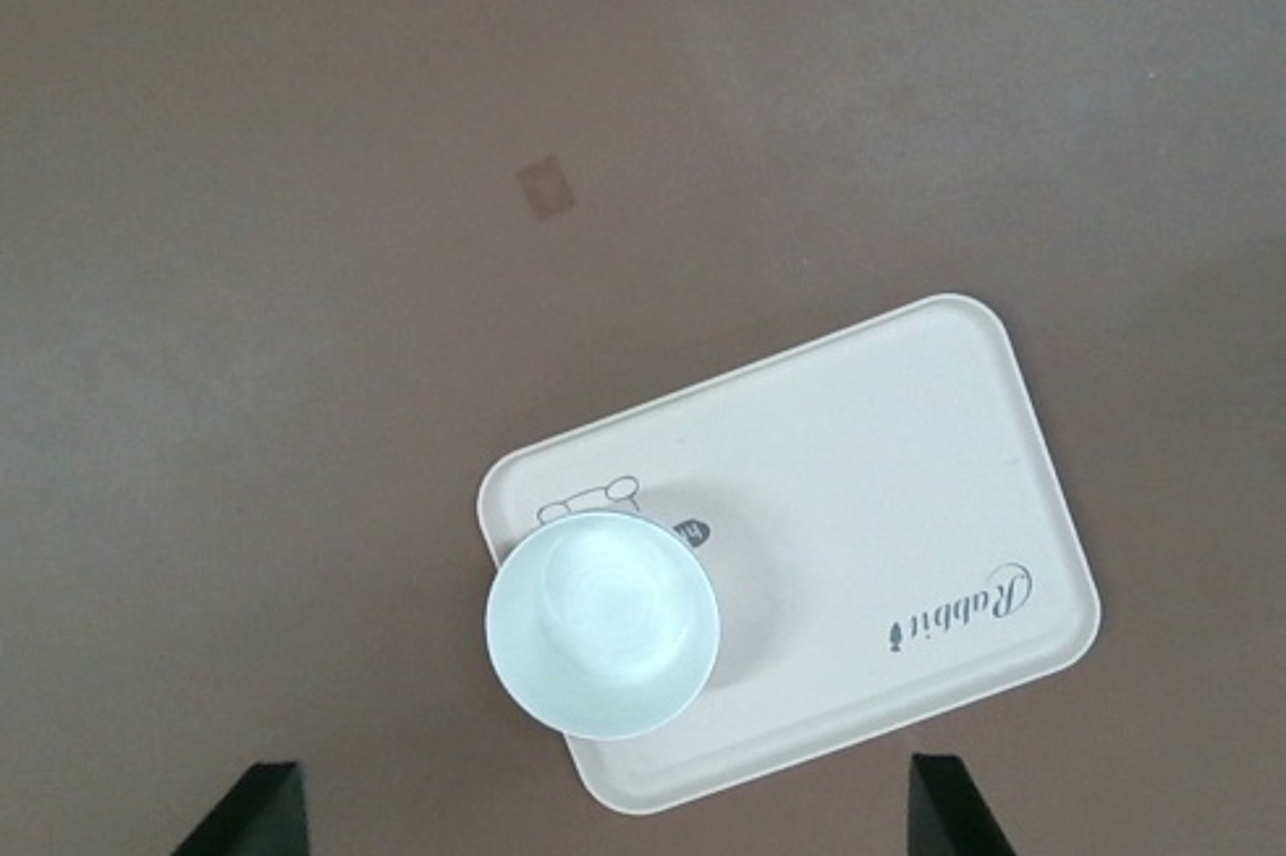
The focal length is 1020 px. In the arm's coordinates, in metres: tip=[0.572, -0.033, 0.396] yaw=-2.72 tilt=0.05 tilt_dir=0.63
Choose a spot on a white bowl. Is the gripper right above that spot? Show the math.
White bowl: at (601, 603)
Where the gripper would land: (690, 435)
Offset right in the picture ~ -0.051 m
Offset up in the picture ~ -0.089 m
Picture right, in the arm's axes = (cos(yaw), sin(yaw)) = (cos(-2.72), sin(-2.72)) = (-0.912, -0.409)
Picture up, in the arm's axes = (-sin(yaw), cos(yaw)) = (0.409, -0.912)
Move = offset right * picture right + offset up * picture up = -0.051 * (-0.912, -0.409) + (-0.089) * (0.409, -0.912) = (0.010, 0.102) m
New position = tip + move = (0.572, -0.033) + (0.010, 0.102) = (0.582, 0.069) m
Length of the move = sqrt(0.010**2 + 0.102**2) = 0.102 m
Lined up (within 0.02 m)? 0.102 >= 0.02, so no
